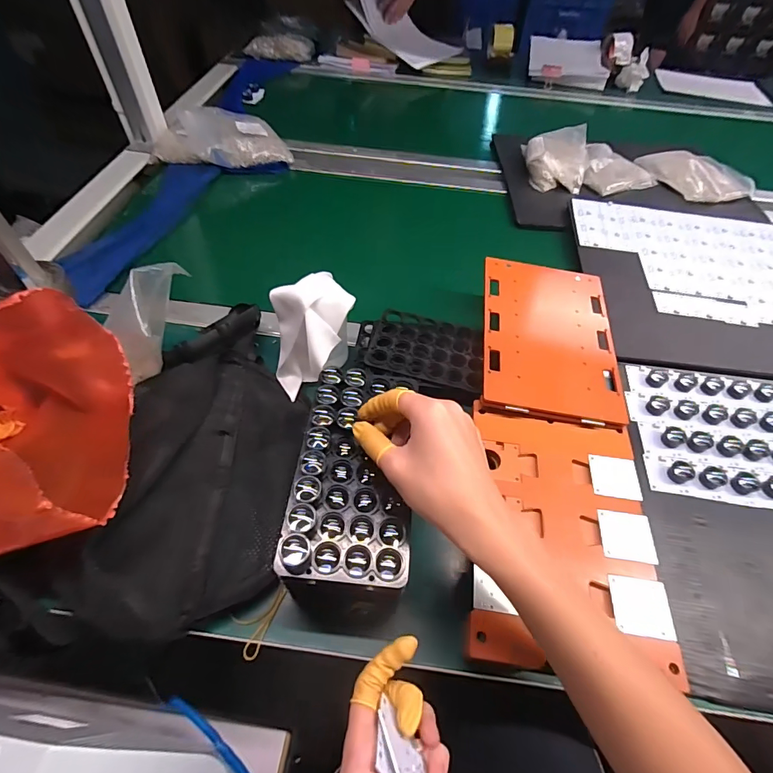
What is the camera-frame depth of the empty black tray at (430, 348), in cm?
52.9
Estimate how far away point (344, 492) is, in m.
0.335
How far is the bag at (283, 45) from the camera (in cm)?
116.3
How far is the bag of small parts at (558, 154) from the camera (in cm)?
83.7
